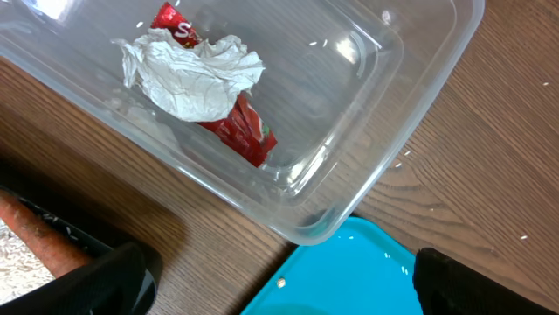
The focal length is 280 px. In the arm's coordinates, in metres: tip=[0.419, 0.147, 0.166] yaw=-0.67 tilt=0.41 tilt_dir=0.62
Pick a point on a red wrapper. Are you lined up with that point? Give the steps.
Red wrapper: at (241, 130)
Going straight down, the gripper lands at: (258, 183)
Error right in the image ≈ -0.014 m
Error up in the image ≈ 0.047 m
Image right, in the arm's axes = (cos(yaw), sin(yaw)) = (cos(-0.67), sin(-0.67)) = (0.784, -0.621)
Image up, in the arm's axes = (-sin(yaw), cos(yaw)) = (0.621, 0.784)
Move = error right × image right + error up × image up = -0.014 × (0.784, -0.621) + 0.047 × (0.621, 0.784) = (0.018, 0.046) m
New position = tip + move = (0.419, 0.147) + (0.018, 0.046) = (0.437, 0.193) m
Length of the move = √(0.018² + 0.046²) = 0.049 m
Lined up (within 0.02 m)? 0.049 ≥ 0.02, so no
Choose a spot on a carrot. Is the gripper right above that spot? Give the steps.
Carrot: at (61, 256)
Going straight down, the gripper lands at: (258, 183)
Error right in the image ≈ -0.159 m
Error up in the image ≈ -0.054 m
Image right, in the arm's axes = (cos(yaw), sin(yaw)) = (cos(-0.67), sin(-0.67)) = (0.784, -0.621)
Image up, in the arm's axes = (-sin(yaw), cos(yaw)) = (0.621, 0.784)
Move = error right × image right + error up × image up = -0.159 × (0.784, -0.621) + (-0.054) × (0.621, 0.784) = (-0.158, 0.056) m
New position = tip + move = (0.419, 0.147) + (-0.158, 0.056) = (0.261, 0.203) m
Length of the move = √((-0.158)² + 0.056²) = 0.168 m
Lined up (within 0.02 m)? 0.168 ≥ 0.02, so no
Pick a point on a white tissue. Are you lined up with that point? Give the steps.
White tissue: at (193, 80)
Going straight down, the gripper lands at: (258, 183)
Error right in the image ≈ -0.047 m
Error up in the image ≈ 0.082 m
Image right, in the arm's axes = (cos(yaw), sin(yaw)) = (cos(-0.67), sin(-0.67)) = (0.784, -0.621)
Image up, in the arm's axes = (-sin(yaw), cos(yaw)) = (0.621, 0.784)
Move = error right × image right + error up × image up = -0.047 × (0.784, -0.621) + 0.082 × (0.621, 0.784) = (0.014, 0.093) m
New position = tip + move = (0.419, 0.147) + (0.014, 0.093) = (0.433, 0.240) m
Length of the move = √(0.014² + 0.093²) = 0.094 m
Lined up (within 0.02 m)? 0.094 ≥ 0.02, so no
